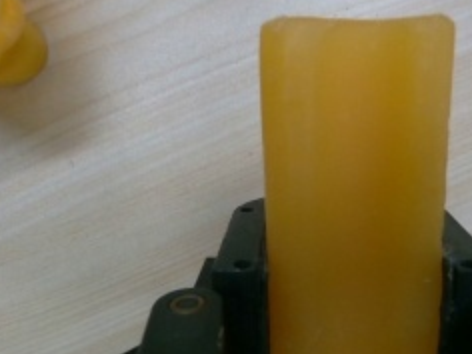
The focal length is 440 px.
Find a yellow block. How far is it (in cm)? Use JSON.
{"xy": [357, 75], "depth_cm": 6.7}
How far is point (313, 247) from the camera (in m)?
0.075
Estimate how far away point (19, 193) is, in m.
0.182
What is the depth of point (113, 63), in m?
0.184
